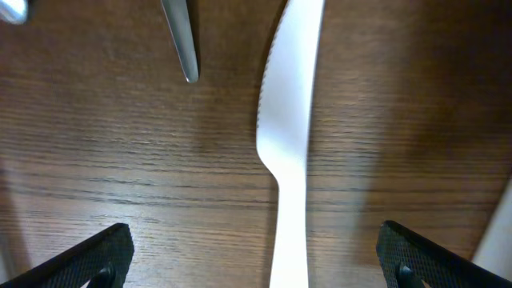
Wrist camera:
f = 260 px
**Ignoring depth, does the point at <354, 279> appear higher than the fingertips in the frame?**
No

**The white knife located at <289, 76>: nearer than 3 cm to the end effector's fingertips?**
No

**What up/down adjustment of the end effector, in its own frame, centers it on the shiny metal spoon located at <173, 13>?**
Up by 7.4 cm

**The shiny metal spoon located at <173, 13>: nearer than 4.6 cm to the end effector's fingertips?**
No

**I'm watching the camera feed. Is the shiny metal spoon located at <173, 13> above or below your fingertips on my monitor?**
Above

